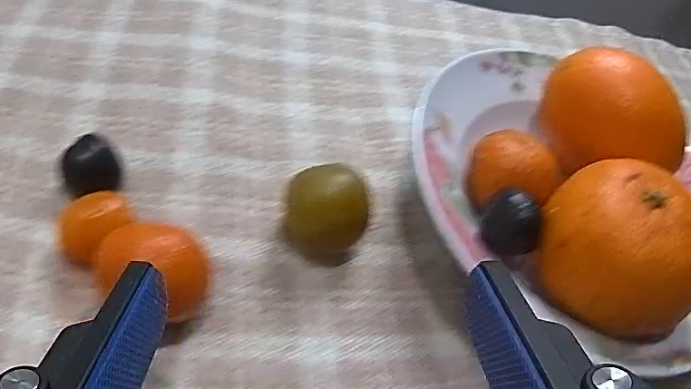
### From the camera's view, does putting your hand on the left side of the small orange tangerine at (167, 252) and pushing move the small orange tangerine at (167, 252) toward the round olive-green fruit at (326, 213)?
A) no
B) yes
B) yes

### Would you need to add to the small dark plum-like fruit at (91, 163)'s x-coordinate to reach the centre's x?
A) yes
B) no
A) yes

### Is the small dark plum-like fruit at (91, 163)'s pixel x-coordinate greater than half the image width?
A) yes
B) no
B) no

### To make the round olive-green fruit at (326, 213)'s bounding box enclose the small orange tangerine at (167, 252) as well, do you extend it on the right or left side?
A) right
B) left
B) left

